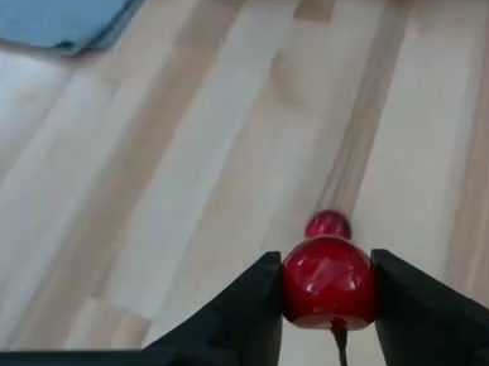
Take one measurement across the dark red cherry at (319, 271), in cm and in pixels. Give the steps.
Actual span ≈ 2.1 cm
Edge pixels: (282, 271), (374, 271)
Span in pixels = 374 - 282 = 92 px
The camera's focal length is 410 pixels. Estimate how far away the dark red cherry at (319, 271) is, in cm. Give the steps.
Depth = focal length × actual span / span in pixels = 410 × 2.1 / 92 = 9.4 cm
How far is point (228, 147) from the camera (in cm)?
26.7
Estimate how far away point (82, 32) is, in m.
0.342
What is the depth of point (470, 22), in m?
0.284
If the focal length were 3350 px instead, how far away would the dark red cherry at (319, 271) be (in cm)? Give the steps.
Depth = focal length × actual span / span in pixels = 3350 × 2.1 / 92 = 76.5 cm
